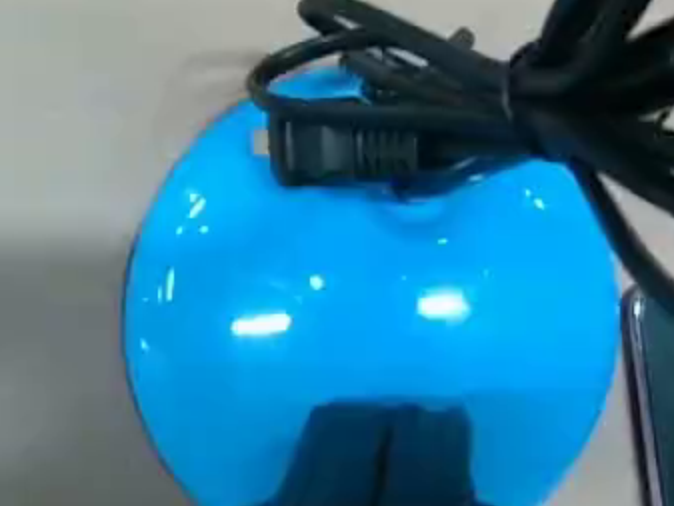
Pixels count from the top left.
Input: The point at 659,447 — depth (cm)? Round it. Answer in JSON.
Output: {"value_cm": 23}
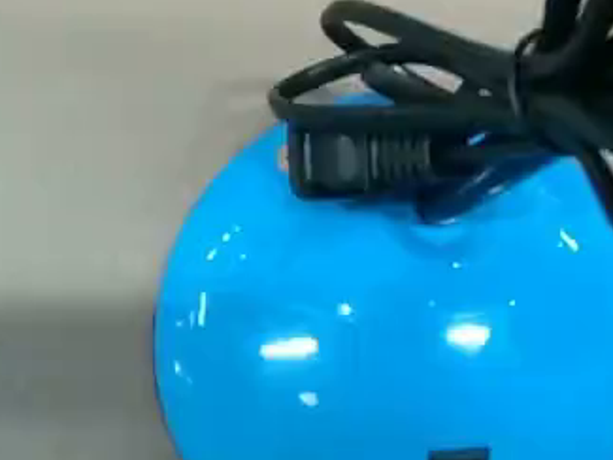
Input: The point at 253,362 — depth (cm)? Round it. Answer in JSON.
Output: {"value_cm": 19}
